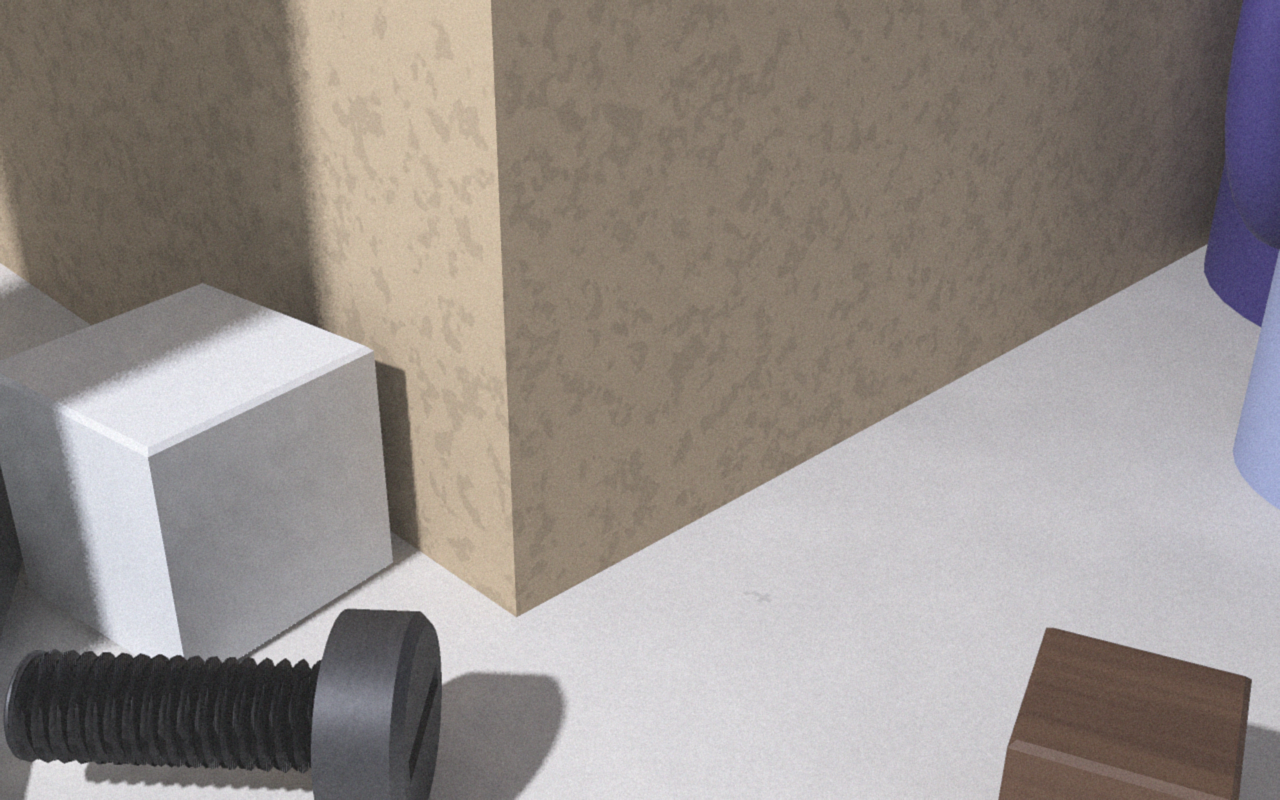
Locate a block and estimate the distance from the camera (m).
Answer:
[195, 472], 0.161 m

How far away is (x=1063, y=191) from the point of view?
249mm

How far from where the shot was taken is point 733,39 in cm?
17.5

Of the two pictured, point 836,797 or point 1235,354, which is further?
point 1235,354

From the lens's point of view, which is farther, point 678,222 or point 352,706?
point 678,222

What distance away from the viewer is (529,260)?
164 mm

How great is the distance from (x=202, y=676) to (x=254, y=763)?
11mm

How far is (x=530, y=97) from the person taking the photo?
0.156 m

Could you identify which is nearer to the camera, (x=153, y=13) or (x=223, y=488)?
(x=223, y=488)

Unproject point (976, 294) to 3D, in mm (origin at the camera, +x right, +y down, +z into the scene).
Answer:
(57, -18, 240)

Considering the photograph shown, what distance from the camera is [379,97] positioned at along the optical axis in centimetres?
16.8

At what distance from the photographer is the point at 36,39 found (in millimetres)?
237

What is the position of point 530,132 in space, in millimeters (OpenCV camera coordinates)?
(-12, -30, 158)

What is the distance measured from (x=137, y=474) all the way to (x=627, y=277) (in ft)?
0.204

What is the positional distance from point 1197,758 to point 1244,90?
12.0 cm

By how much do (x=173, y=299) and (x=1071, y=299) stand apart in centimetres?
16.1

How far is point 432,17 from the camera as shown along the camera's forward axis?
156 mm

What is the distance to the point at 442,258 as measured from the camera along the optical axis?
170mm
